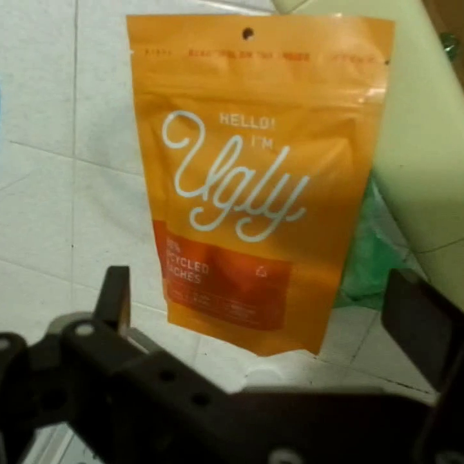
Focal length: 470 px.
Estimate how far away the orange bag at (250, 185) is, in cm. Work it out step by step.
Actual size ≈ 12.7 cm
Endpoints: (146, 185), (366, 185)
Size in the image = 366 - 146 = 220 px
Distance from the camera = focal length * actual size / size in the image = 470 * 12.7 / 220 = 27.1 cm
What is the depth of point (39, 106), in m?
0.302
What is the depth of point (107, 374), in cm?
9.6
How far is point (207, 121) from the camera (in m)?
0.261
